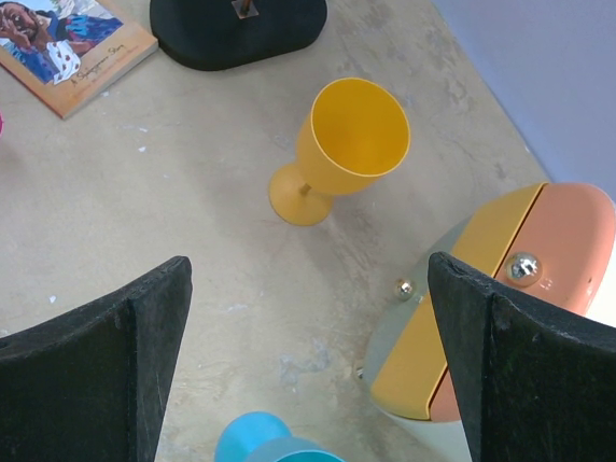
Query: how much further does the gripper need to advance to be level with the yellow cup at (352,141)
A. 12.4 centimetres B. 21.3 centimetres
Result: B.
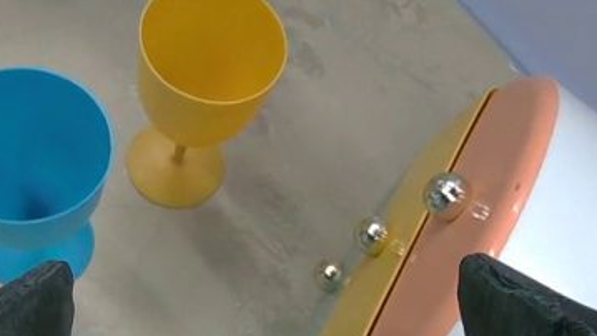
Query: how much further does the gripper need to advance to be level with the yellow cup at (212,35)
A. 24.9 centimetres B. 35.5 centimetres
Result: A.
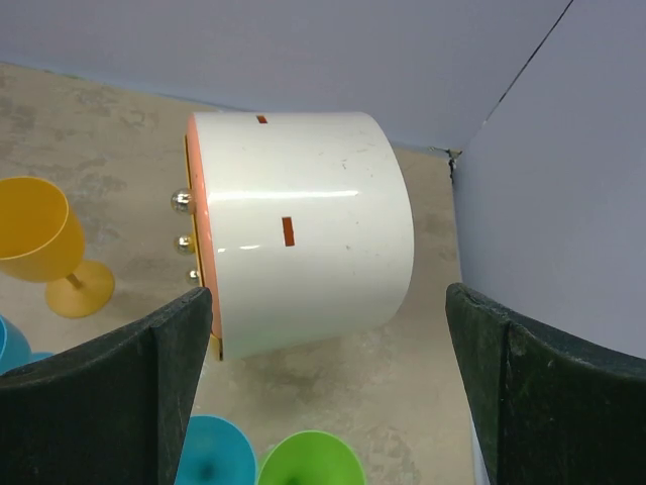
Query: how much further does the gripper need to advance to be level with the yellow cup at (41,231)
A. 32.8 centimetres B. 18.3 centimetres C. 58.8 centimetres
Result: B.
